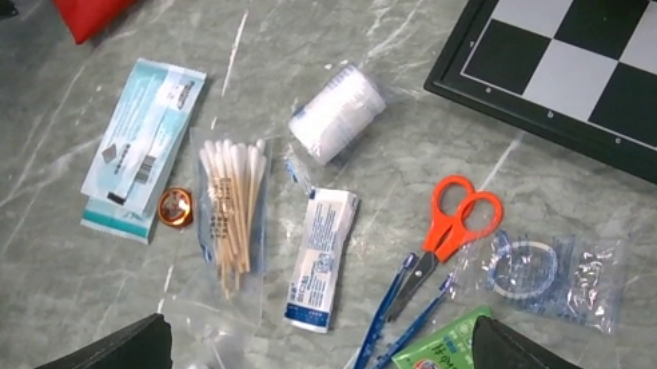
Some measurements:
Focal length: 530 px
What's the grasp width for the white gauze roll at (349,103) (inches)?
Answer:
1.3 inches
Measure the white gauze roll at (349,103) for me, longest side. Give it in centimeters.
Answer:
5.2 centimeters
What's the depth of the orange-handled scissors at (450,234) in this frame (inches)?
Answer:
11.6 inches
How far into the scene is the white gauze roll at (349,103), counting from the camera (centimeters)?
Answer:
29.6 centimeters
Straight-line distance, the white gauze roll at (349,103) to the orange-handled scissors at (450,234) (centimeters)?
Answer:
9.3 centimeters
